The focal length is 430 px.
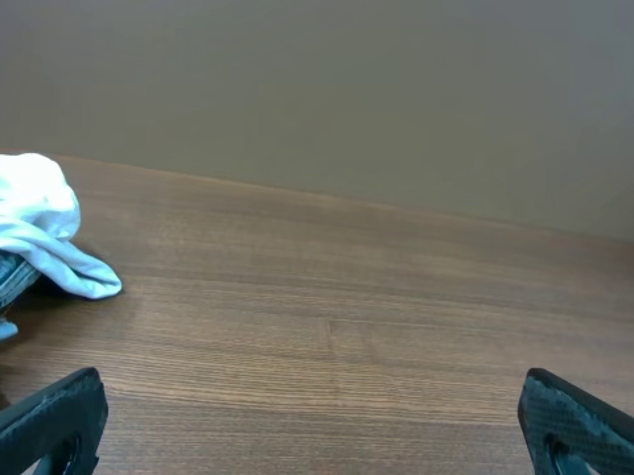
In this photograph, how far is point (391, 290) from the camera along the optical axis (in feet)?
1.47

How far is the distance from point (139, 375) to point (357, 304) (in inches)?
8.08

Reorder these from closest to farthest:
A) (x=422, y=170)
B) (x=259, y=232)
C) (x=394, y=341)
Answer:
(x=394, y=341), (x=259, y=232), (x=422, y=170)

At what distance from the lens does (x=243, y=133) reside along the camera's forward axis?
57.5 centimetres

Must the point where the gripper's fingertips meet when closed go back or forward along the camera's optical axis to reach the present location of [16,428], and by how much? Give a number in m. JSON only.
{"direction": "back", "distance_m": 0.027}

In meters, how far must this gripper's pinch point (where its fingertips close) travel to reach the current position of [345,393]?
0.24

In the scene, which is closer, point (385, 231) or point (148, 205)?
point (148, 205)

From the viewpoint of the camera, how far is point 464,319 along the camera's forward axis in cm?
43.0

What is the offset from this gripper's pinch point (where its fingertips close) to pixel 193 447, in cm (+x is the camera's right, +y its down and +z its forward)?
(-7.4, 9.5, 16.5)

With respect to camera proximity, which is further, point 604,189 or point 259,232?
point 604,189

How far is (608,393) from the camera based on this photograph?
378mm

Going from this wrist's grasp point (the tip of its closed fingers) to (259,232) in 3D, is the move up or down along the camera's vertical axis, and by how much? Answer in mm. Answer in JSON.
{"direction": "up", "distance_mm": 39}

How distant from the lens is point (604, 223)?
0.70 m

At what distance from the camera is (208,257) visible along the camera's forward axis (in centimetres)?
43.4

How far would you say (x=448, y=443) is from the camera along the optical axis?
0.30 m

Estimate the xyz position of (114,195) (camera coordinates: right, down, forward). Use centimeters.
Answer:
(-24.0, -4.9, 50.5)

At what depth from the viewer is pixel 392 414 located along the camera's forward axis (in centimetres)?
31.2

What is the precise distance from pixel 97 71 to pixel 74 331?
352mm

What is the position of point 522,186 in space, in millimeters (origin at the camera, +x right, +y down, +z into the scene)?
(313, -77, 650)

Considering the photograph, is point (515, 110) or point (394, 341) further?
point (515, 110)

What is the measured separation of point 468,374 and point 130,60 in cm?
51.0

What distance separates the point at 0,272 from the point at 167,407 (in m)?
0.14

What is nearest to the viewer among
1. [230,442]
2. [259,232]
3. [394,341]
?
[230,442]

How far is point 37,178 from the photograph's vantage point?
304 millimetres

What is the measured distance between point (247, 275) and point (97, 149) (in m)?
0.31

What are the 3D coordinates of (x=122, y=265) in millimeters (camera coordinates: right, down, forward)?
(-181, 26, 397)

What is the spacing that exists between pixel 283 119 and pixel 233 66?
0.09m
